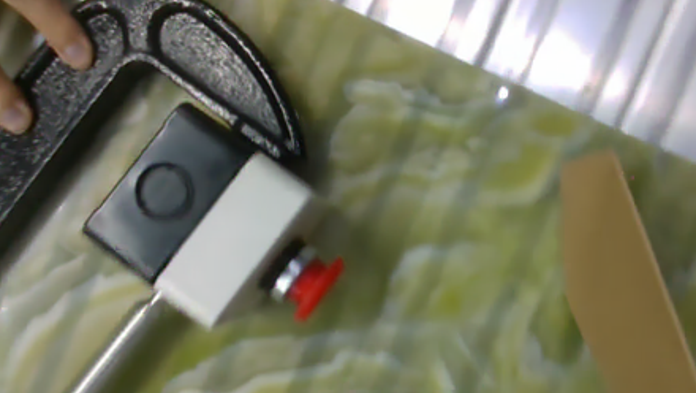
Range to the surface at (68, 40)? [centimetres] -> It's roughly 35.9 centimetres from the lens.
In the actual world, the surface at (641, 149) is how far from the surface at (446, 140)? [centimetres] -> About 10.1 centimetres apart.
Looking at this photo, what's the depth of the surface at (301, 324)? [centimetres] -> About 36.7 centimetres from the camera.
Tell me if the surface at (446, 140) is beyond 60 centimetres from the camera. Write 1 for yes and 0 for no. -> 0
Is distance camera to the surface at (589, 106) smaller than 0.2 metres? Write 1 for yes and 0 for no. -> 0
